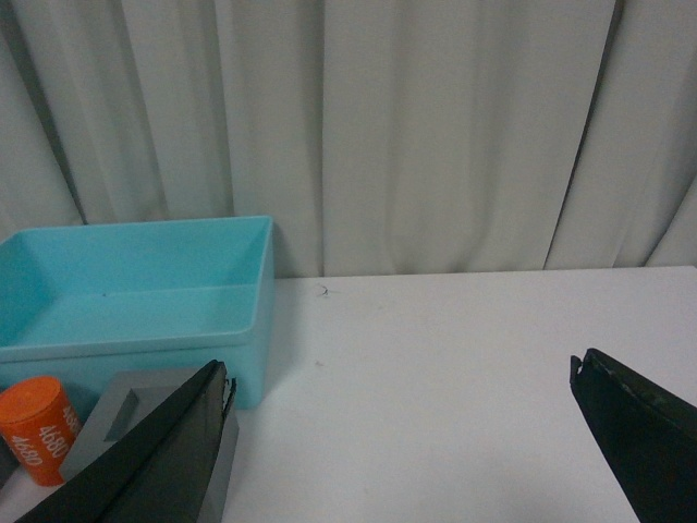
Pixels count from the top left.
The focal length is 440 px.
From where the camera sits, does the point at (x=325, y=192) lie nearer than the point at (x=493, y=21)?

No.

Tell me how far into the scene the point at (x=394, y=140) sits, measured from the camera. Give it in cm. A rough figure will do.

Its depth is about 51 centimetres.

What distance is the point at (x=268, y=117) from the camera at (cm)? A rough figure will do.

49 centimetres or so.

